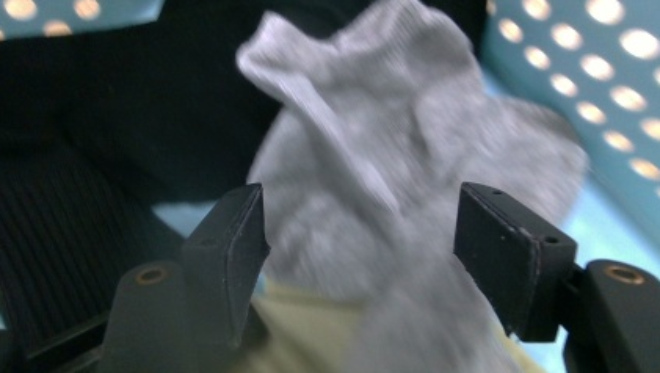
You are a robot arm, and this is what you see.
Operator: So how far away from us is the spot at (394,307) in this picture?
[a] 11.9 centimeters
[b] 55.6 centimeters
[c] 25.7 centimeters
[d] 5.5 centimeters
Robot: [a] 11.9 centimeters
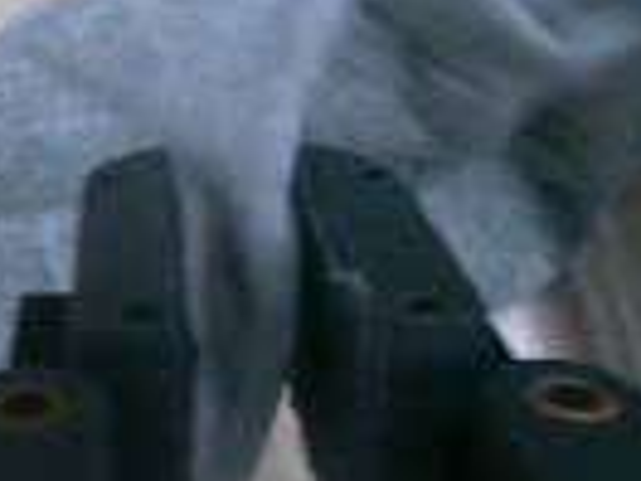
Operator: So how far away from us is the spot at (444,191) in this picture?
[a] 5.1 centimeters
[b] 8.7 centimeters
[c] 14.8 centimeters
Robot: [c] 14.8 centimeters
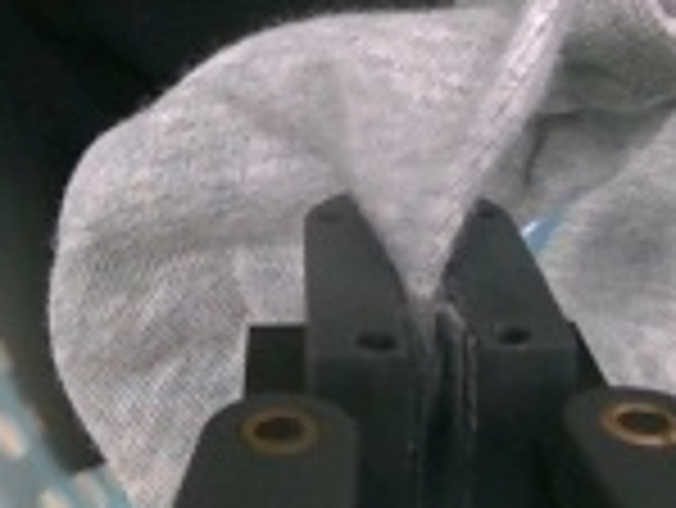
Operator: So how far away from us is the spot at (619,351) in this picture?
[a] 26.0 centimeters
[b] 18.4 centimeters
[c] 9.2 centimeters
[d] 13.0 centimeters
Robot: [b] 18.4 centimeters
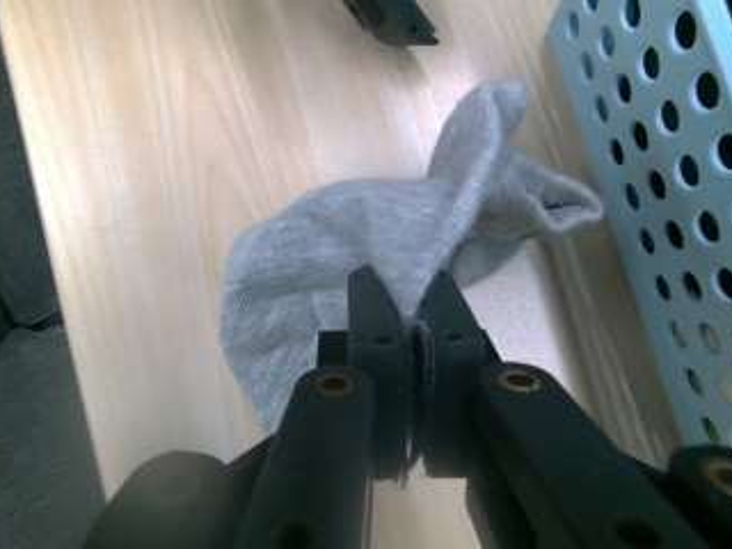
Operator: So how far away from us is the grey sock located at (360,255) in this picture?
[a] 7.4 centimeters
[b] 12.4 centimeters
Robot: [b] 12.4 centimeters
